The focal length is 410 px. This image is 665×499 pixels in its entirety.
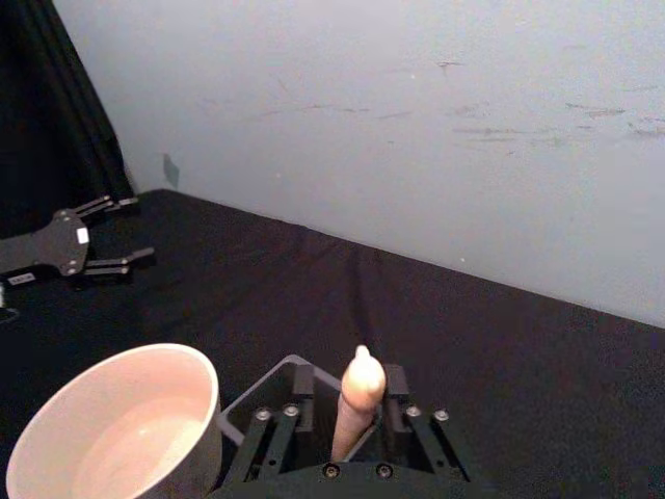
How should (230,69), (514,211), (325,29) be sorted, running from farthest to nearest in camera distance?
(230,69), (325,29), (514,211)

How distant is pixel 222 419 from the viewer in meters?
0.183

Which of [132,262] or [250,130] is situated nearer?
[132,262]

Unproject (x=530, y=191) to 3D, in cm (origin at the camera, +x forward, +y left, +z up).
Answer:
(37.2, -18.3, 5.3)

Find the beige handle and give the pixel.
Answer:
[355,409]

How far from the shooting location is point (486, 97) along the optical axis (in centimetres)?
35.6

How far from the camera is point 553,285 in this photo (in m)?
0.400

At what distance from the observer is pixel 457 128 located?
38.7 centimetres

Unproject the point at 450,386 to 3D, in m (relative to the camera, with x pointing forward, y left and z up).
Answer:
(0.340, -0.100, -0.114)

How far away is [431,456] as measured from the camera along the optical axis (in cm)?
11.8

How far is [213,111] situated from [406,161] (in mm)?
346

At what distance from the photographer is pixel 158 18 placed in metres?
0.609

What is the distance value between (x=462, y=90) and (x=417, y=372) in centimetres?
25.5

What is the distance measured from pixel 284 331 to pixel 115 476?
0.616 ft

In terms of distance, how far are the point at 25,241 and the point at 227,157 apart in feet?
1.156

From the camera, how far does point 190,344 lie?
42.9cm

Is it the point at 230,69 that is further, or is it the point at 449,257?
the point at 230,69

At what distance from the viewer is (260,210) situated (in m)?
0.680
